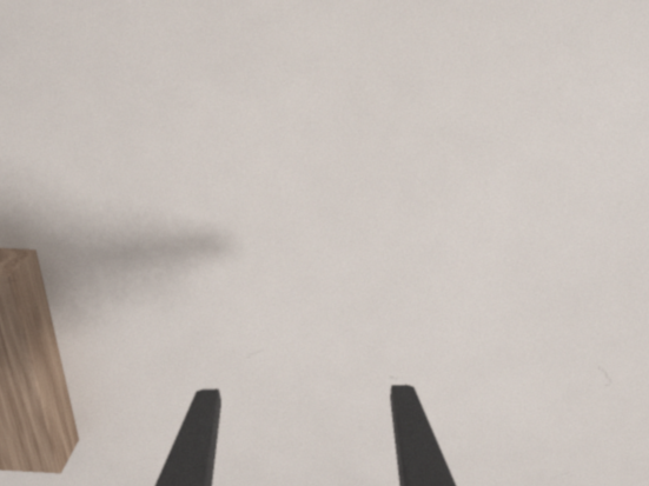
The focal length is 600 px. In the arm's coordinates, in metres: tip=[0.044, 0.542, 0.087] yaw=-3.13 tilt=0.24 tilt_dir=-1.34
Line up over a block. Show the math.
Block: at (4, 363)
Where the gripper would land: (317, 269)
Error right in the image ≈ -0.085 m
Error up in the image ≈ -0.021 m
Image right, in the arm's axes = (cos(yaw), sin(yaw)) = (cos(-3.13), sin(-3.13)) = (-1.000, -0.012)
Image up, in the arm's axes = (-sin(yaw), cos(yaw)) = (0.012, -1.000)
Move = error right × image right + error up × image up = -0.085 × (-1.000, -0.012) + (-0.021) × (0.012, -1.000) = (0.085, 0.022) m
New position = tip + move = (0.044, 0.542) + (0.085, 0.022) = (0.129, 0.564) m
Distance to move = √(0.085² + 0.022²) = 0.088 m
Lined up already (within 0.02 m)? 0.088 ≥ 0.02, so no
